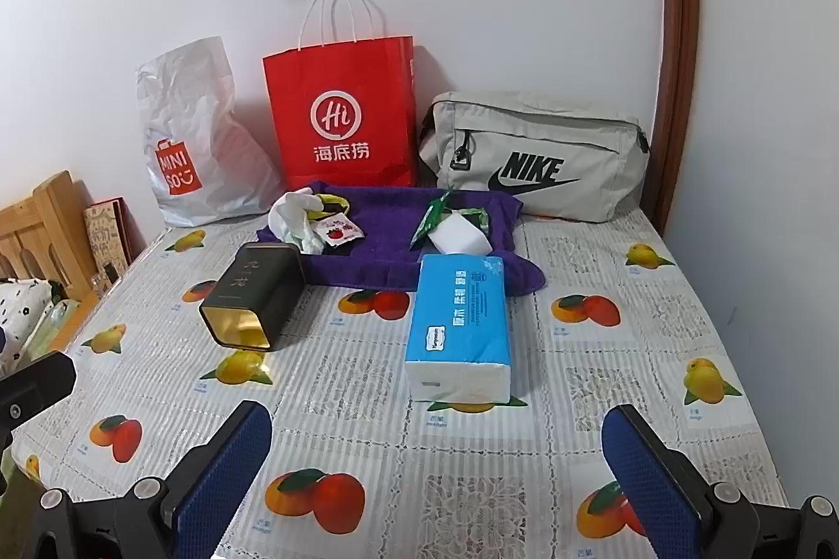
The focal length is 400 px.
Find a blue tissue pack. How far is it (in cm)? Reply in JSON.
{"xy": [459, 353], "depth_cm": 32.0}
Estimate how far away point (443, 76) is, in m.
0.65
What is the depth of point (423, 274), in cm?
40.6
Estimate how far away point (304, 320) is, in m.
0.44
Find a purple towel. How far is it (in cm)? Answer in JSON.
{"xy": [388, 213], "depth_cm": 61.8}
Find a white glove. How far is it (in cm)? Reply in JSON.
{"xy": [288, 216], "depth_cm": 50.1}
